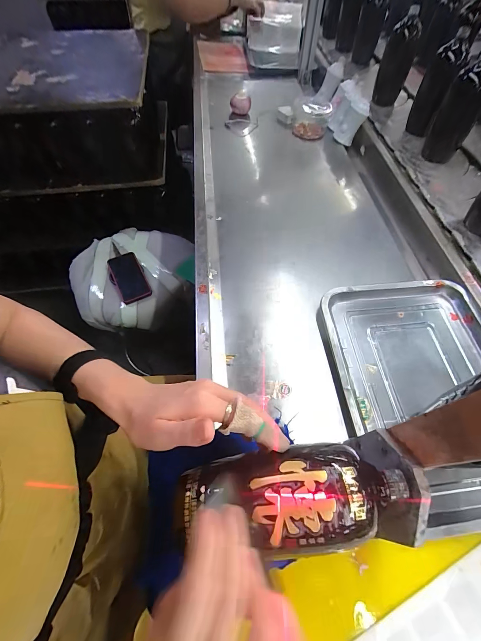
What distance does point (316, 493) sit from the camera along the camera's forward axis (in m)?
0.22

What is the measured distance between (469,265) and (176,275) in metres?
0.70

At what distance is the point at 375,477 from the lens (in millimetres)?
244

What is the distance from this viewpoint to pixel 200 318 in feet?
1.51

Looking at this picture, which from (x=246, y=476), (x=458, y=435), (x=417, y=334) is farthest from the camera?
(x=417, y=334)

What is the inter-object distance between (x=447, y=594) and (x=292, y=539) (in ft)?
0.71

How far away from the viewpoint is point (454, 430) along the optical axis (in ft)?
0.66

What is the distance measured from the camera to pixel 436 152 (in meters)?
0.71

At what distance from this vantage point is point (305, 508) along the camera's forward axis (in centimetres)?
21.4

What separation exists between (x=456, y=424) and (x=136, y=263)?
825 mm

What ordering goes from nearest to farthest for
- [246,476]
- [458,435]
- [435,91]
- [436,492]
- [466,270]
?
[458,435] → [246,476] → [436,492] → [466,270] → [435,91]

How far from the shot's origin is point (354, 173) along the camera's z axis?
89.1 cm

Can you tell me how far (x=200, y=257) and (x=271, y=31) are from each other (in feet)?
4.04

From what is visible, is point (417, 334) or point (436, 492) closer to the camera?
point (436, 492)

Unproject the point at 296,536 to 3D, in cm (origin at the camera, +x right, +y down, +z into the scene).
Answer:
(4.4, 16.9, 21.4)

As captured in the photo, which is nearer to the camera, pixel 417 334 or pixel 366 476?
pixel 366 476

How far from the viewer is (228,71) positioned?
111.5 centimetres

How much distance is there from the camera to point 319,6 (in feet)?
3.71

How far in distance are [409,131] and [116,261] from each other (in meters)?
0.94

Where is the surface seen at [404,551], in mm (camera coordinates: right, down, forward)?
(181, 255, 296)

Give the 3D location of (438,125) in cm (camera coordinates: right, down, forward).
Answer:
(50.0, -48.8, 68.4)

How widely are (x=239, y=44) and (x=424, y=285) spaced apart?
144.5 cm
